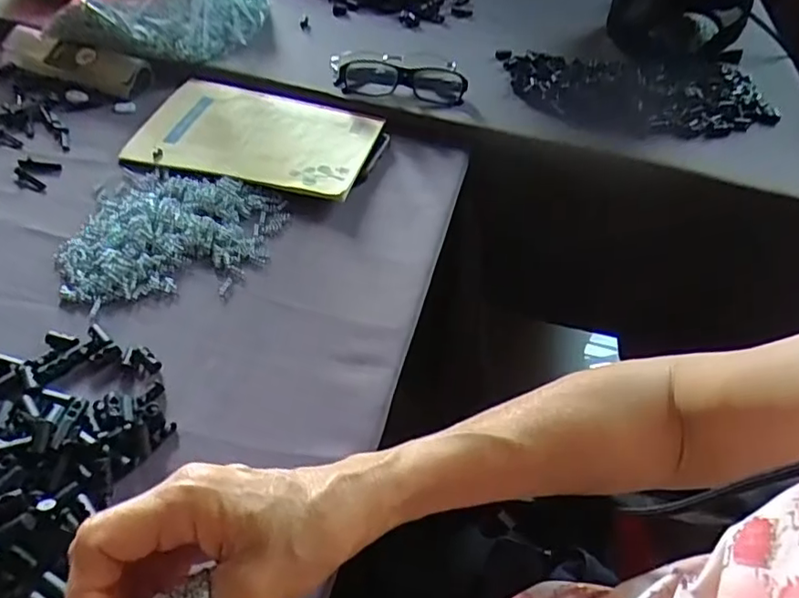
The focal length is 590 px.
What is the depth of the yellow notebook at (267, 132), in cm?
54.8
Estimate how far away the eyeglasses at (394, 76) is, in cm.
59.8
